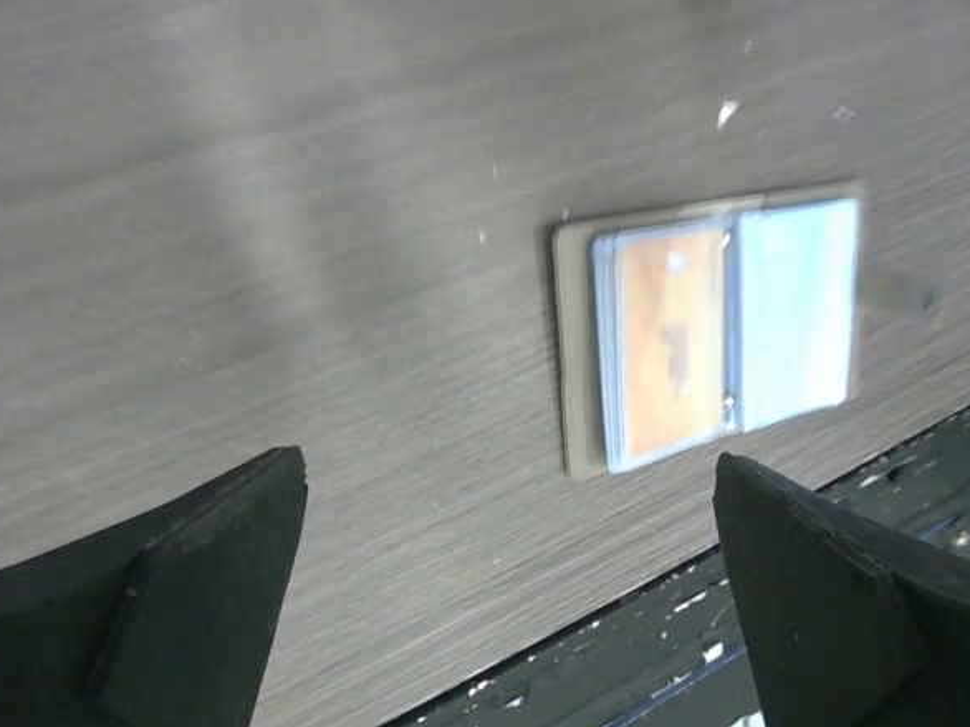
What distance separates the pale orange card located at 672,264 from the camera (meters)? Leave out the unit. 0.280
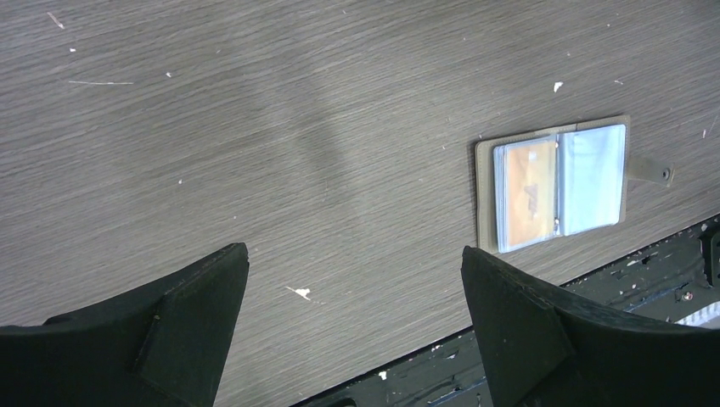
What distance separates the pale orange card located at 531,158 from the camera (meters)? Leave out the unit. 0.310
